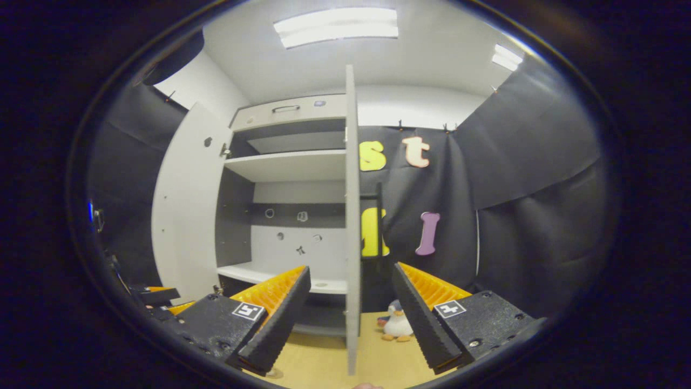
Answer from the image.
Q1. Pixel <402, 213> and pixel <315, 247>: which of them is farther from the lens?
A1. pixel <402, 213>

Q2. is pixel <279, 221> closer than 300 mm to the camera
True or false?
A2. false

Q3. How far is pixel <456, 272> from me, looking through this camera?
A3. around 853 mm

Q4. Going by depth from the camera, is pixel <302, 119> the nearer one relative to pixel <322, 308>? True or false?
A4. true

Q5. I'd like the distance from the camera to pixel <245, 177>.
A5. around 702 mm

